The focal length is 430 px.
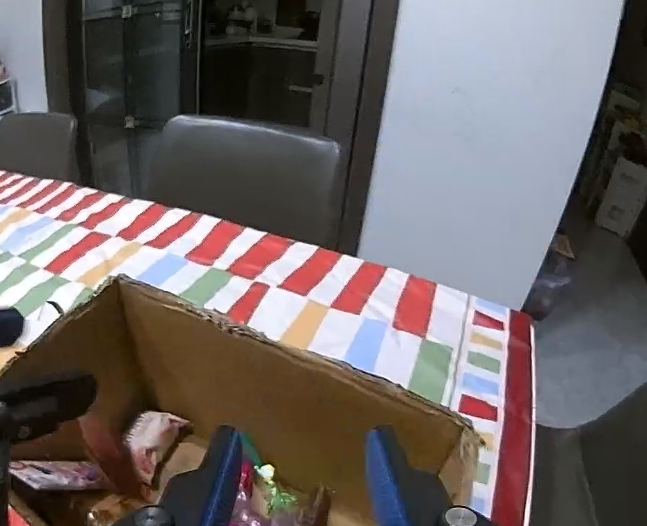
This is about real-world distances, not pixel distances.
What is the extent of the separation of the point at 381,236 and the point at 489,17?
0.787 m

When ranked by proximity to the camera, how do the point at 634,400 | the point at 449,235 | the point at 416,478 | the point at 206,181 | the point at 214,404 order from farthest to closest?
the point at 449,235
the point at 206,181
the point at 634,400
the point at 214,404
the point at 416,478

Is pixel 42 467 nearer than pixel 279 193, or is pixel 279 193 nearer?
pixel 42 467

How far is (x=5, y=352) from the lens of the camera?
36.2cm

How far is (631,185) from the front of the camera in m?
2.604

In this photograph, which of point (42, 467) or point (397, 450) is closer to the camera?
point (397, 450)

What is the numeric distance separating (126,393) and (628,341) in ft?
7.332

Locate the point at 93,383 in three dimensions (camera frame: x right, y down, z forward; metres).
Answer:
(-0.081, 0.041, 0.131)

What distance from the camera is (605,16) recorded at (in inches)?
32.10

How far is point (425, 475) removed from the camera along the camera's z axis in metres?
0.091

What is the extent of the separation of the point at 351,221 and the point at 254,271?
935 mm

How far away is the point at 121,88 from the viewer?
5.371 feet

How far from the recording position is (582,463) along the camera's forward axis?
586 mm

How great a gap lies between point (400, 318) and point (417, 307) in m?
0.034

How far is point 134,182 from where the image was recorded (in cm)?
187.7

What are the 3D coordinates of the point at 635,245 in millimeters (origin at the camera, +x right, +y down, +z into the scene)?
(2368, -217, 2637)

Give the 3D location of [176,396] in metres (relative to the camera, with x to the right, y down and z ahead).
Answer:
(-0.107, 0.095, 0.289)

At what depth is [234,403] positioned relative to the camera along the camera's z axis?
26.1 centimetres

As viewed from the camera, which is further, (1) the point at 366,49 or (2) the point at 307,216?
(1) the point at 366,49

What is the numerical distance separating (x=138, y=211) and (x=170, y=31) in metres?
1.182

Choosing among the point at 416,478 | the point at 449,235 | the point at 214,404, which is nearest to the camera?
the point at 416,478

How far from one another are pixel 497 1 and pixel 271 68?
8.685 feet

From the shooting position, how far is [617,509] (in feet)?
1.528
